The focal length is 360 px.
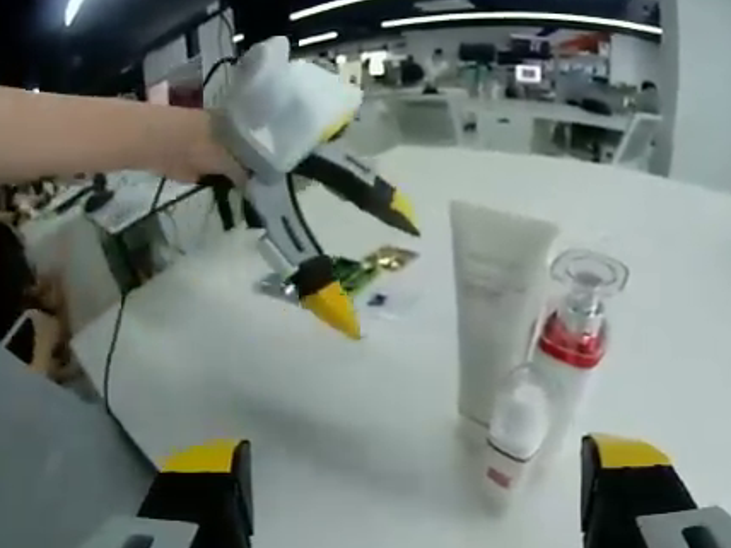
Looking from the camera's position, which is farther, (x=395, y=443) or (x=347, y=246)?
(x=347, y=246)

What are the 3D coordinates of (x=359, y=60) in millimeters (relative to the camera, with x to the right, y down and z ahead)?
(-179, -3055, 4549)

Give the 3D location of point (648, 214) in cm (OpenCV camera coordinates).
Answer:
(58.0, -13.2, 57.5)

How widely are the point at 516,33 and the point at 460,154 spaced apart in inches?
165.95

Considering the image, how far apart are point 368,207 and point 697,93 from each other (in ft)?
9.30

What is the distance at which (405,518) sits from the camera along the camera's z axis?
0.696 ft

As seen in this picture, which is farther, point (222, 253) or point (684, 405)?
point (222, 253)

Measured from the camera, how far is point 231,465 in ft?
0.29

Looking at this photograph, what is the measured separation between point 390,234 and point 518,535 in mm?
496

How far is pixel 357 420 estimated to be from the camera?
0.976 ft

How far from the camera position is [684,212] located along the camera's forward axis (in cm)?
56.9

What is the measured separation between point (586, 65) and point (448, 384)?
5.10 meters

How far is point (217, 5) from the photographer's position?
1.404ft

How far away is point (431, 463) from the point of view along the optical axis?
0.25m

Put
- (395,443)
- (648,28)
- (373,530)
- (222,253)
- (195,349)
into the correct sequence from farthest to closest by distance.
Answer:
1. (648,28)
2. (222,253)
3. (195,349)
4. (395,443)
5. (373,530)

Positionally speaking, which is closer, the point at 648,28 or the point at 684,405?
the point at 684,405

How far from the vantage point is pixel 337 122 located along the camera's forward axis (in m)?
0.20

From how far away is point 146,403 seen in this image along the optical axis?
340 millimetres

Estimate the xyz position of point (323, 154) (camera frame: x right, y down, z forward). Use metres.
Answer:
(-0.034, -0.092, 0.270)

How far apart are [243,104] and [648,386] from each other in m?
0.40

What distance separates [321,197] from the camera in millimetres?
844

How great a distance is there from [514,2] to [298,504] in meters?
5.35

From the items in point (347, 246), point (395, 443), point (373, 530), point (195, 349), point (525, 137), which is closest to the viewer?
point (373, 530)
